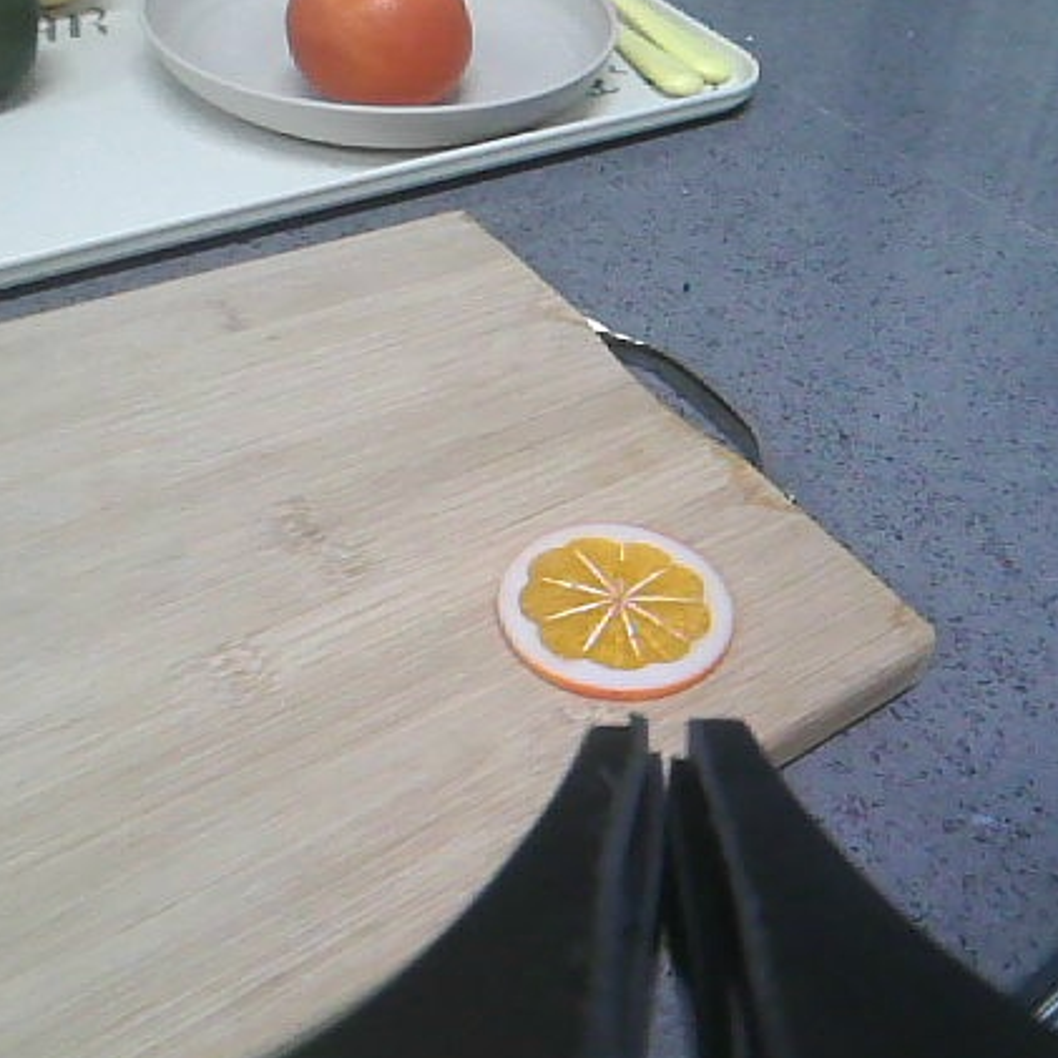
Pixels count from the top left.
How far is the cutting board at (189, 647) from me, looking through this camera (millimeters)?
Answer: approximately 287 millimeters
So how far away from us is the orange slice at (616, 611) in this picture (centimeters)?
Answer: approximately 30.1 centimeters
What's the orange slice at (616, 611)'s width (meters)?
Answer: approximately 0.057 meters
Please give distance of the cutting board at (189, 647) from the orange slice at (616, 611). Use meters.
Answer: approximately 0.100 meters
